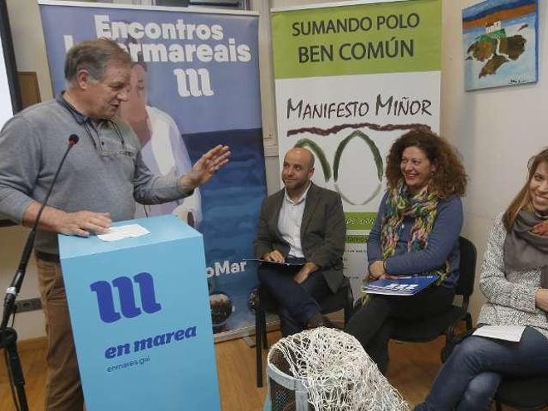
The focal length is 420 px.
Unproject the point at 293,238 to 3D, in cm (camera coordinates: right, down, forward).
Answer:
(12, 19, 244)

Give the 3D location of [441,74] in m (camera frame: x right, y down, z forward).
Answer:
(1.04, -0.81, 2.54)

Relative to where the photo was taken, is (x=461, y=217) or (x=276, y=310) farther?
(x=276, y=310)

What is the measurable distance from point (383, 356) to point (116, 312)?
4.20 ft

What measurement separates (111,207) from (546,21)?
204cm

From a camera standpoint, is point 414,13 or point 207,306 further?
point 414,13

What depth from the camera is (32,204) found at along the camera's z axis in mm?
1322

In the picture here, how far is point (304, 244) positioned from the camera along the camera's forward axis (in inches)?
93.6

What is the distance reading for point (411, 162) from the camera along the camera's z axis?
78.0 inches

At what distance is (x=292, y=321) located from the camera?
219 cm

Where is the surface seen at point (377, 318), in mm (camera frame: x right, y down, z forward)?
(452, 493, 1810)

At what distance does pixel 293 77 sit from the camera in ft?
8.19

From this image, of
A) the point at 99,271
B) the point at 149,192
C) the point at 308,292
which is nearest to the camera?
the point at 99,271

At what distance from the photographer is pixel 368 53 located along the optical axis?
2.40 meters

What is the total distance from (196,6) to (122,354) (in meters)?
2.44

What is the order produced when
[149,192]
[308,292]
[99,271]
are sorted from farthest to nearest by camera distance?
1. [308,292]
2. [149,192]
3. [99,271]

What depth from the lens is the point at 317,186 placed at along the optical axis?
2448 mm

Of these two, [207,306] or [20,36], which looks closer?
[207,306]

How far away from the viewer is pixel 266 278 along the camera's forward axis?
227 cm

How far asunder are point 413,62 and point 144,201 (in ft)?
5.47

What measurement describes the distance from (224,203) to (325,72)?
99 centimetres

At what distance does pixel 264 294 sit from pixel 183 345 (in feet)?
3.66

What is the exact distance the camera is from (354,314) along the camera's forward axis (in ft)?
6.22
